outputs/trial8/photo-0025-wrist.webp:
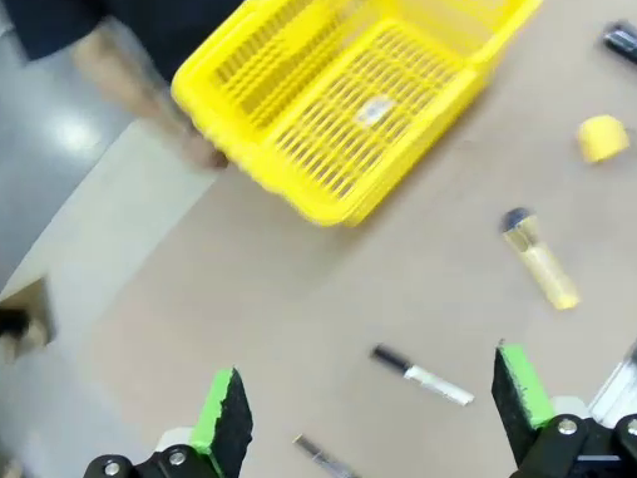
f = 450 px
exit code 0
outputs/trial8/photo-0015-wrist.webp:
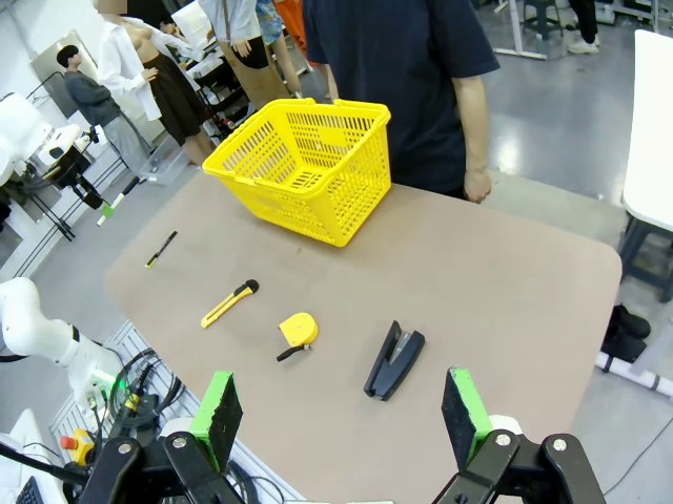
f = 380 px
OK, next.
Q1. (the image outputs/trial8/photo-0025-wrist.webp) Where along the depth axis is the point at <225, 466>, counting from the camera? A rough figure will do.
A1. approx. 11 cm

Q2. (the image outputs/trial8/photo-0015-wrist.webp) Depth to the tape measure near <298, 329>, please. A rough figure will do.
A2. approx. 64 cm

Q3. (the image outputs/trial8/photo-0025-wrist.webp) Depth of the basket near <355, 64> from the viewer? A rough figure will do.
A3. approx. 63 cm

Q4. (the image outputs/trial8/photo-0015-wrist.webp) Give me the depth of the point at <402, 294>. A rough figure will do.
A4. approx. 64 cm

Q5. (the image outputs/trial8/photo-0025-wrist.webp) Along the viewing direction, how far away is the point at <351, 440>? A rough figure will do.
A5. approx. 53 cm

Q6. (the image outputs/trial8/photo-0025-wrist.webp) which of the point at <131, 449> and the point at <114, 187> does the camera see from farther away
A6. the point at <114, 187>

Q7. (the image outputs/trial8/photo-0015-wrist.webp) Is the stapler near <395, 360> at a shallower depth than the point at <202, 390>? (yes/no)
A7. yes

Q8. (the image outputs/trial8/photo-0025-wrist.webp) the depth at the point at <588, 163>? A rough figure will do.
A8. approx. 54 cm

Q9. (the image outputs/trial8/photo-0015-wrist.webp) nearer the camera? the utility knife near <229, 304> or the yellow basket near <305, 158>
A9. the utility knife

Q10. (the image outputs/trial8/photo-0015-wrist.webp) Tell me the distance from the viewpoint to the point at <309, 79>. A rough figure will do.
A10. approx. 345 cm

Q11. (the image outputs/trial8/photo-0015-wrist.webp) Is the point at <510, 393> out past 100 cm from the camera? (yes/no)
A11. no

